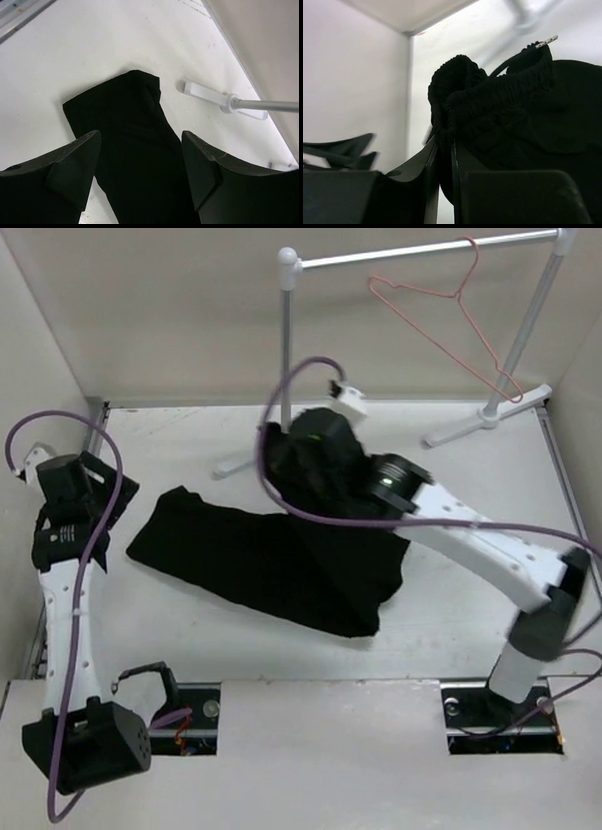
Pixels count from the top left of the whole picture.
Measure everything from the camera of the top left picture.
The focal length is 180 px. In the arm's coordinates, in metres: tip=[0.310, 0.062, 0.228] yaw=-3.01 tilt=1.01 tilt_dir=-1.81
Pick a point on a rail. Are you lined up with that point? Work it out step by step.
Rail: at (206, 92)
Going straight down, the gripper lands at: (89, 125)
Error right in the picture ~ 0.290 m
Error up in the picture ~ 0.079 m
Picture right, in the arm's axes = (cos(yaw), sin(yaw)) = (cos(-3.01), sin(-3.01)) = (-0.991, -0.131)
Picture up, in the arm's axes = (-sin(yaw), cos(yaw)) = (0.131, -0.991)
Move = error right * picture right + error up * picture up = 0.290 * (-0.991, -0.131) + 0.079 * (0.131, -0.991) = (-0.277, -0.116) m
Goal = tip + move = (0.310, 0.062) + (-0.277, -0.116) = (0.033, -0.054) m
Distance to move = sqrt((-0.277)**2 + (-0.116)**2) = 0.300 m
Lined up (within 0.02 m)? 0.300 >= 0.02, so no
